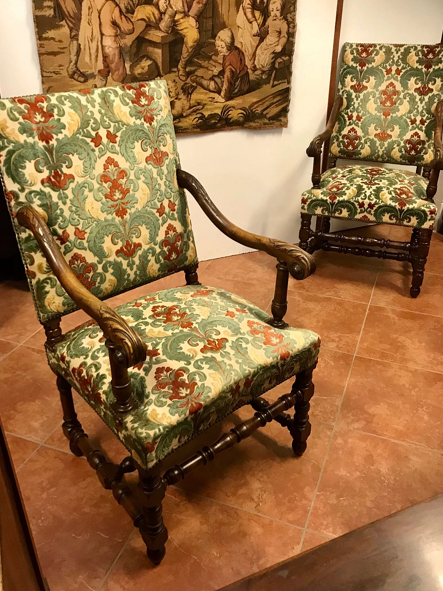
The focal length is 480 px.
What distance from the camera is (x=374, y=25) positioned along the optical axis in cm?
269

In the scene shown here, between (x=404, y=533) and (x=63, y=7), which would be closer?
(x=404, y=533)

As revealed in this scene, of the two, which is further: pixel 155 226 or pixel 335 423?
pixel 335 423

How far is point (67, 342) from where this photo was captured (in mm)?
1268

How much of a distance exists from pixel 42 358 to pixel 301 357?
1.20m

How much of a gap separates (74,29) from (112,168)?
1041 millimetres

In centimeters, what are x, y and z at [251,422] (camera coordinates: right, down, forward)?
(8, 35, 132)

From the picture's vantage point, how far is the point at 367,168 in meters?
2.68

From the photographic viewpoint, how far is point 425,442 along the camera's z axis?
162 centimetres

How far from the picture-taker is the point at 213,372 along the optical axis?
3.76ft

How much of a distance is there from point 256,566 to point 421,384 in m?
1.00

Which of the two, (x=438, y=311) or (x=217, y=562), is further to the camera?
(x=438, y=311)

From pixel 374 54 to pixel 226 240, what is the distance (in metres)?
1.27

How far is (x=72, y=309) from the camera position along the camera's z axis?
50.8 inches

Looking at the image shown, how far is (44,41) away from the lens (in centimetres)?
194

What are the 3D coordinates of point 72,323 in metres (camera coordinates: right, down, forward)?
(-0.69, 0.13, 2.24)

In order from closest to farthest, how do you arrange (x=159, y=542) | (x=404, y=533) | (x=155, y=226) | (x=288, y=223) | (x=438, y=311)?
1. (x=404, y=533)
2. (x=159, y=542)
3. (x=155, y=226)
4. (x=438, y=311)
5. (x=288, y=223)

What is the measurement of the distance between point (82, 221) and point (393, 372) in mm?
1363

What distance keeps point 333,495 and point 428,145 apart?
2008mm

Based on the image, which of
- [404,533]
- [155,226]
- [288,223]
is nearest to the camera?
[404,533]

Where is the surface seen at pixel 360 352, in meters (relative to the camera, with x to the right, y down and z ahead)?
(0.60, 0.24, 2.07)

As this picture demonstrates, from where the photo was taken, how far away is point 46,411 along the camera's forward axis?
5.72ft

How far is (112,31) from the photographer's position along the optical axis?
2039 millimetres
